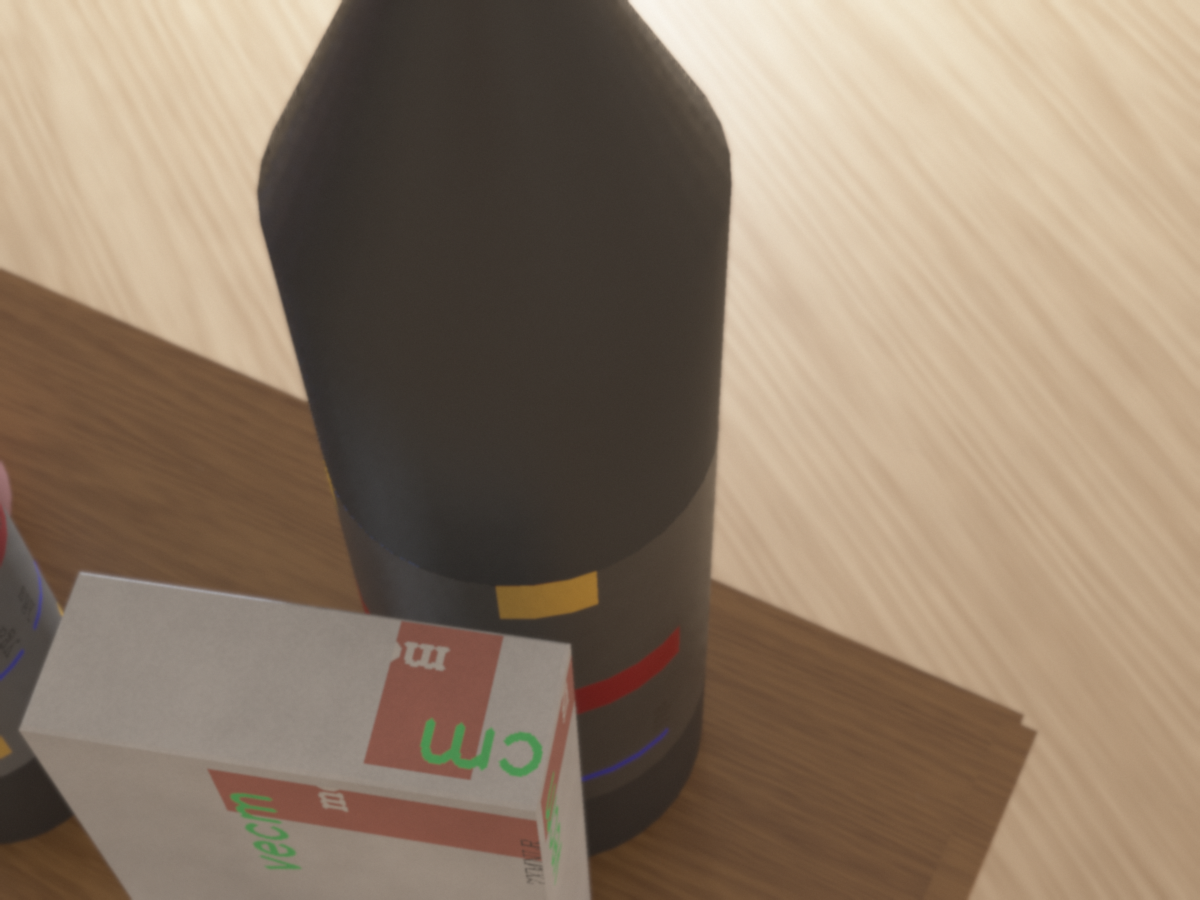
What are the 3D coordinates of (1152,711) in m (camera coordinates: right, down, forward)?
(0.324, 0.153, 1.069)

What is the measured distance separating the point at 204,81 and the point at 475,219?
113.5 centimetres

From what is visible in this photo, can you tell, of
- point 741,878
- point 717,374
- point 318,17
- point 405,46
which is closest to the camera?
point 405,46

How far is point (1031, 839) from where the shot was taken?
1.03 meters

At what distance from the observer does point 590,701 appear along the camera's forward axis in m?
0.43

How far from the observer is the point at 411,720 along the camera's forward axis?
1.125ft

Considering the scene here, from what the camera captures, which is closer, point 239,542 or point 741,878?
point 741,878

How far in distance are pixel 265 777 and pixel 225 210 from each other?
3.311 ft

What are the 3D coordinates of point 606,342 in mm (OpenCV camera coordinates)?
(1, -19, 317)

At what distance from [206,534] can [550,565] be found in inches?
8.91

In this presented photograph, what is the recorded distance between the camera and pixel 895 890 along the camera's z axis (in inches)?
19.68

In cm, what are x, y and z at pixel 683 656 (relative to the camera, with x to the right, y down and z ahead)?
(2.0, 5.0, 44.6)

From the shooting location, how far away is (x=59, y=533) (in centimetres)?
57.0

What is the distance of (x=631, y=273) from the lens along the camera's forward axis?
31.4 cm

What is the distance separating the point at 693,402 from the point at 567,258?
6.1 cm

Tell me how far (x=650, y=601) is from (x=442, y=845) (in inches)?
3.05

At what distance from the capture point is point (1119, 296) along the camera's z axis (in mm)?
1241

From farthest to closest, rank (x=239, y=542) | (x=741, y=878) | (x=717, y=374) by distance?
(x=239, y=542) → (x=741, y=878) → (x=717, y=374)

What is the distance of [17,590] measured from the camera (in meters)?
0.45

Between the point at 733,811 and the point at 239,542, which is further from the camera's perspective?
the point at 239,542

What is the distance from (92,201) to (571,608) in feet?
3.32

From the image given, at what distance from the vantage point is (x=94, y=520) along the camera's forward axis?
57.2 centimetres
